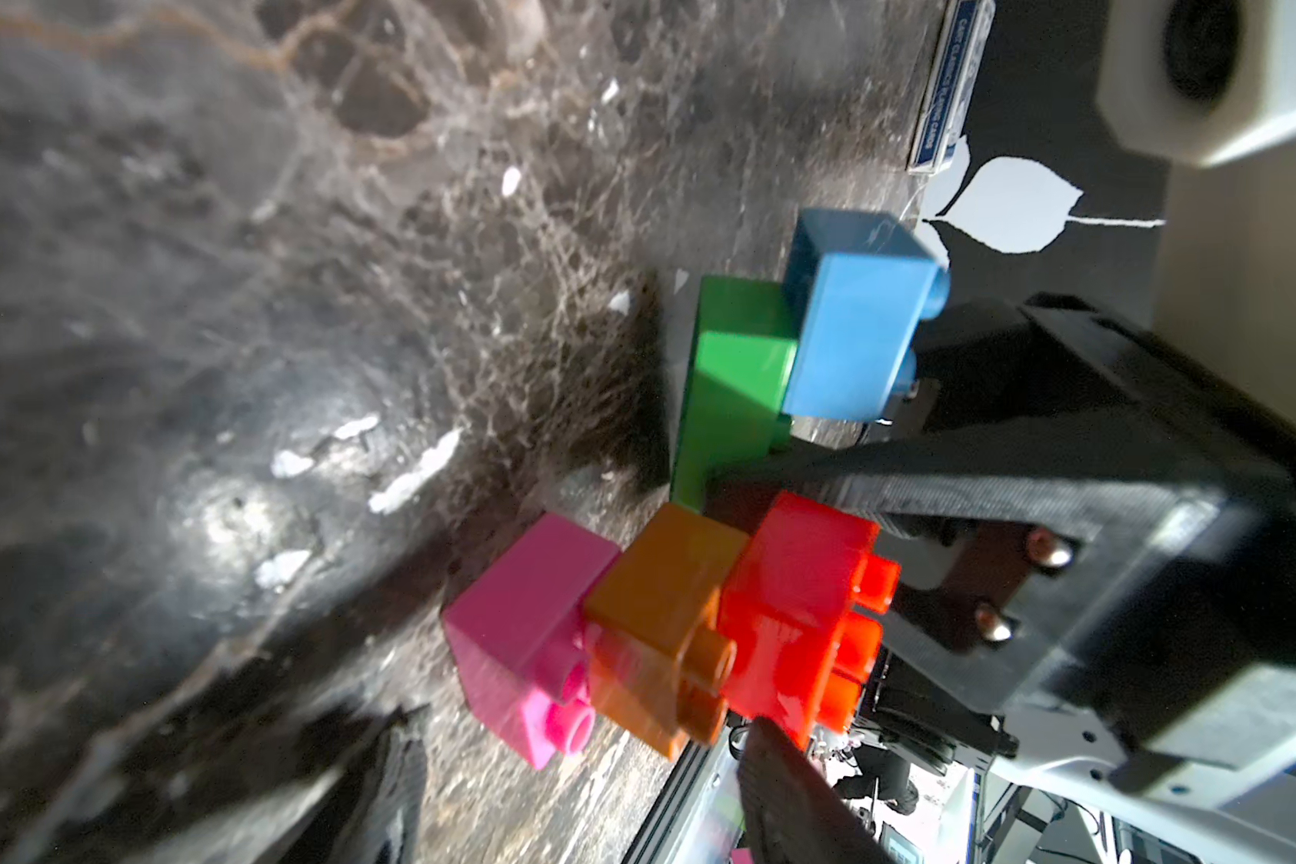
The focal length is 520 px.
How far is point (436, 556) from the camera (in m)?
0.09
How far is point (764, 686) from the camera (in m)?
0.10
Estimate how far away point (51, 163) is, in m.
0.04
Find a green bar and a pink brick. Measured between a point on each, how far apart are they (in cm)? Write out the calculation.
Green bar: at (732, 384), depth ~ 11.0 cm
Pink brick: at (526, 632), depth ~ 9.0 cm
Gap across the image ~ 6.0 cm
Depth gap = 11.0 - 9.0 = 2.0 cm
Distance = sqrt(gap across the image**2 + depth gap**2) = sqrt(6.0**2 + 2.0**2) = 6.3 cm
